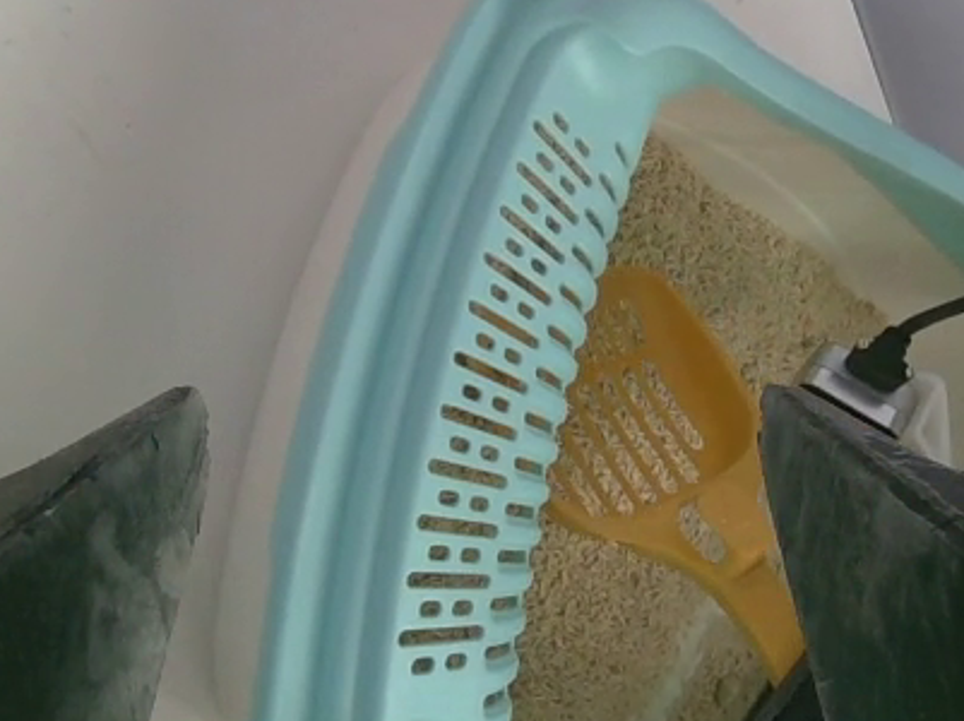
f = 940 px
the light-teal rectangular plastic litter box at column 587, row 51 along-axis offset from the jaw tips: 0.151 metres
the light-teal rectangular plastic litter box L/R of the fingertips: right
